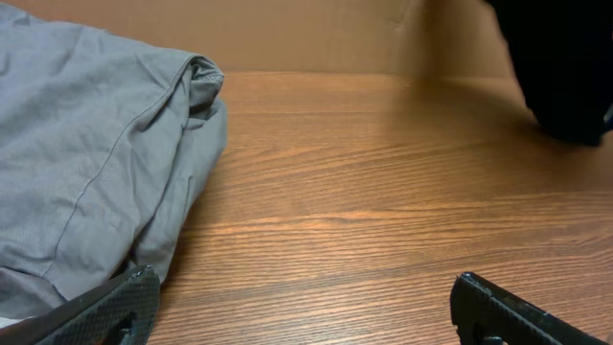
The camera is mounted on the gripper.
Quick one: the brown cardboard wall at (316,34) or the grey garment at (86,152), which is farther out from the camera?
The brown cardboard wall.
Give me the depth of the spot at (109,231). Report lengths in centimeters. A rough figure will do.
17 centimeters.
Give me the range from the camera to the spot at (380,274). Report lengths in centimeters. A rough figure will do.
28 centimeters.
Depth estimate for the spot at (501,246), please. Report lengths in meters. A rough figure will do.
0.33 meters.
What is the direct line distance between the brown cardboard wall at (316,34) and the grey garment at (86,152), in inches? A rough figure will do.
20 inches.
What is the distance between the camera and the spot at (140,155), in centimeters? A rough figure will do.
20 centimeters.
